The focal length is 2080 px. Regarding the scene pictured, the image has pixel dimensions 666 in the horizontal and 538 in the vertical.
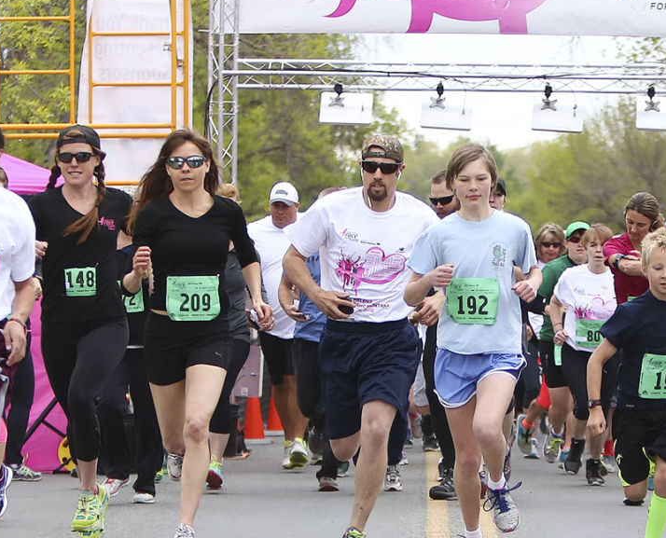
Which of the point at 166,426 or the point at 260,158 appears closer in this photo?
the point at 166,426

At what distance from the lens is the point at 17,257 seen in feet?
30.5

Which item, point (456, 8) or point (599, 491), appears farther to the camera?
point (456, 8)

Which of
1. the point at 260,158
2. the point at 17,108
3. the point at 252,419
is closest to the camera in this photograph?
the point at 252,419

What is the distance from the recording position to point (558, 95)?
81.6 ft

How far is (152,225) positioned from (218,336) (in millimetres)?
680

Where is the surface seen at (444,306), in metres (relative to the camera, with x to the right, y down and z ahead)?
(0.51, 0.17, 9.48)

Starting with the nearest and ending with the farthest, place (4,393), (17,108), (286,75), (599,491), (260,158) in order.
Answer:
1. (4,393)
2. (599,491)
3. (286,75)
4. (17,108)
5. (260,158)

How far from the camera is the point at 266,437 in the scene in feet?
67.6

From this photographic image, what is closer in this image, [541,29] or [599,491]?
[599,491]

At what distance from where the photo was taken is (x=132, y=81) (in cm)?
2129

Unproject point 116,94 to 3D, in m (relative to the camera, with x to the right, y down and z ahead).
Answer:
(-2.19, -1.76, 21.37)

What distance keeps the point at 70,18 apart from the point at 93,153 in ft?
33.9

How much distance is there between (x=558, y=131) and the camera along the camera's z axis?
82.9 ft

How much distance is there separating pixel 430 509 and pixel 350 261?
10.5ft

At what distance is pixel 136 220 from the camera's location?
33.7ft

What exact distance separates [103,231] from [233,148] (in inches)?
469

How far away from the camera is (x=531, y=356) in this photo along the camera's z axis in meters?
17.9

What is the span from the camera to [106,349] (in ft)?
36.0

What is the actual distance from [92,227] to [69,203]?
267 millimetres

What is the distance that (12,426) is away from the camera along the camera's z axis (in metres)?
13.4

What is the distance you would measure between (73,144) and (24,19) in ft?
34.4

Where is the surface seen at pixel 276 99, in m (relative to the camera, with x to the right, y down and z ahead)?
(-1.67, -5.06, 62.66)
